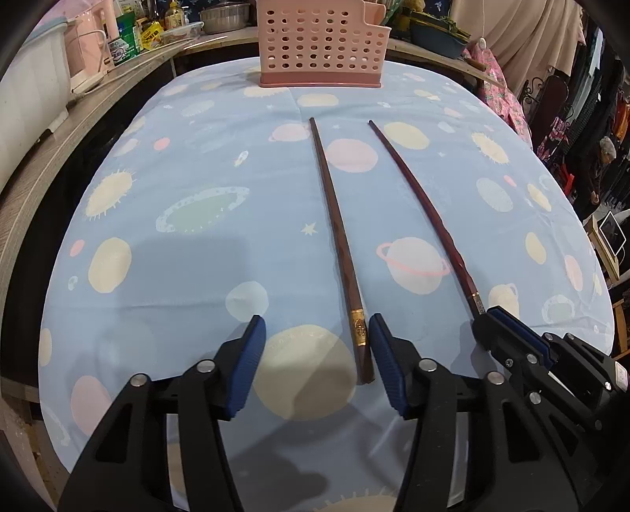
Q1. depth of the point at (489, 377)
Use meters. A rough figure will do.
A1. 0.06

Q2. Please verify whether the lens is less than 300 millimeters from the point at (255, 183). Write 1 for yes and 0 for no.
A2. 1

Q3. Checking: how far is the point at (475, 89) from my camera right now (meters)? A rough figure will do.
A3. 0.65

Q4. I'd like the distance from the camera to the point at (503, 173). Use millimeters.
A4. 214

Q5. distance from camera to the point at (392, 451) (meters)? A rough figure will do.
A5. 0.09

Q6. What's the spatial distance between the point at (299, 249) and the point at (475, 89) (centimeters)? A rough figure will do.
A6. 108

